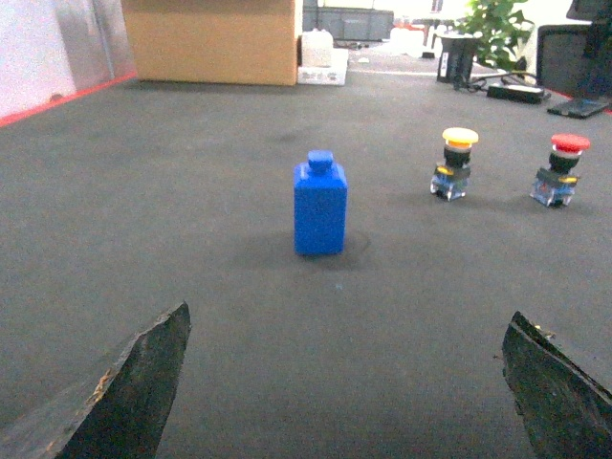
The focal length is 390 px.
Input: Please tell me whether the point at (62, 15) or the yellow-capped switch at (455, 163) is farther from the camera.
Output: point at (62, 15)
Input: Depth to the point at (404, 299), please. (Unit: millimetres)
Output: 318
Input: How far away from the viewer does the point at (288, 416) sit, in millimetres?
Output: 232
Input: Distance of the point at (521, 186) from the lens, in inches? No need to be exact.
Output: 20
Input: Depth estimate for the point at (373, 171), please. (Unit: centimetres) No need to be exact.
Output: 55
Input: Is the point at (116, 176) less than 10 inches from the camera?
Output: no
